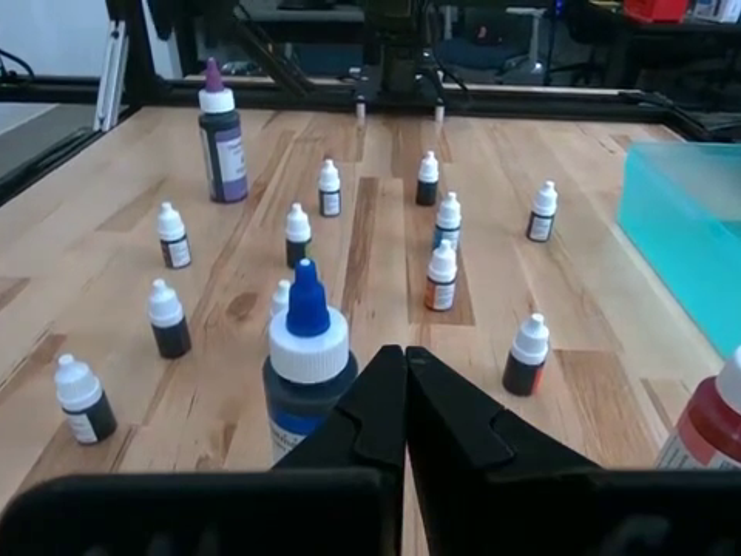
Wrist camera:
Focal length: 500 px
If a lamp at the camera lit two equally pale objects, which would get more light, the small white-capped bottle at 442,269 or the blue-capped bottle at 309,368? The blue-capped bottle.
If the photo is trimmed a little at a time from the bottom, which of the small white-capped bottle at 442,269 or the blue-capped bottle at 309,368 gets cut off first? The blue-capped bottle.
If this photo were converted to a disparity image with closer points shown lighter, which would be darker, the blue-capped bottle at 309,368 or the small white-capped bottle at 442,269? The small white-capped bottle.
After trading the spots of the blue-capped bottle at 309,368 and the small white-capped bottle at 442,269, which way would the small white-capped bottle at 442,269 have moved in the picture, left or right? Left.
